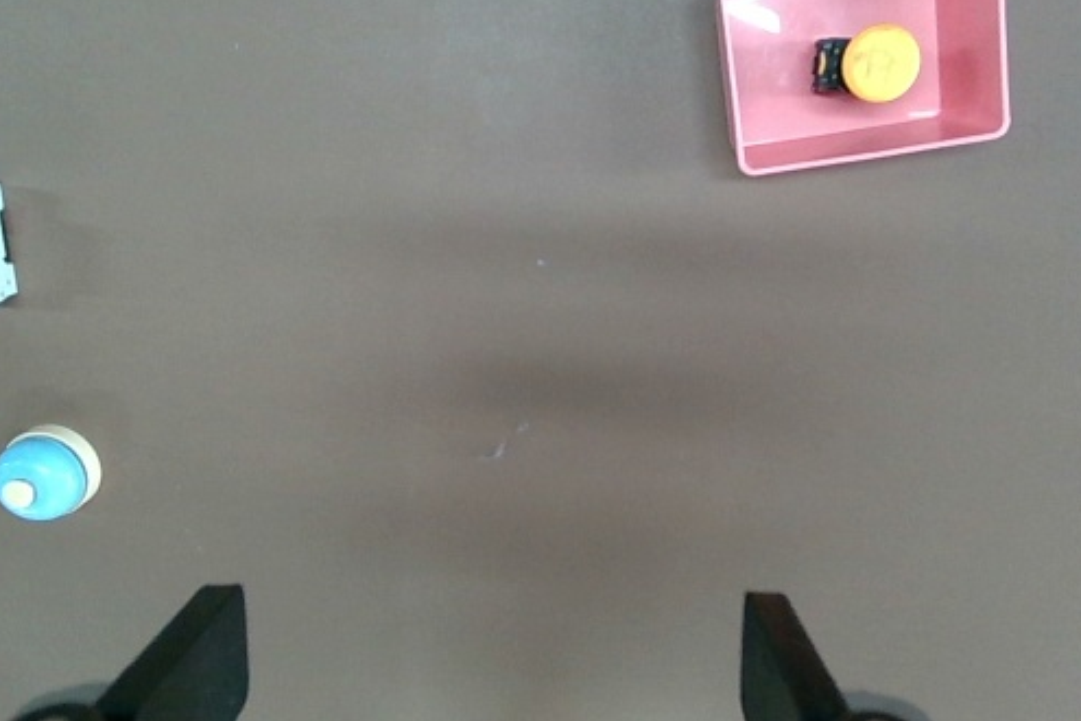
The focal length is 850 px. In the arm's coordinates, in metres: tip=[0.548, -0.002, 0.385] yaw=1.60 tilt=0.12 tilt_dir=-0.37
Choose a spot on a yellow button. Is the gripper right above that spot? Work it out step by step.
Yellow button: pixel (885, 55)
Going straight down, the gripper lands at: (562, 263)
Gap right in the image ≈ 0.169 m
Gap up in the image ≈ 0.122 m
Image right, in the arm's axes = (cos(yaw), sin(yaw)) = (cos(1.60), sin(1.60)) = (-0.029, 1.000)
Image up, in the arm's axes = (-sin(yaw), cos(yaw)) = (-1.000, -0.029)
Move = gap right × image right + gap up × image up = 0.169 × (-0.029, 1.000) + 0.122 × (-1.000, -0.029) = (-0.127, 0.165) m
Goal = tip + move = (0.548, -0.002) + (-0.127, 0.165) = (0.421, 0.163) m
Distance to move = √((-0.127)² + 0.165²) = 0.208 m
Lined up (within 0.02 m)? 0.208 ≥ 0.02, so no
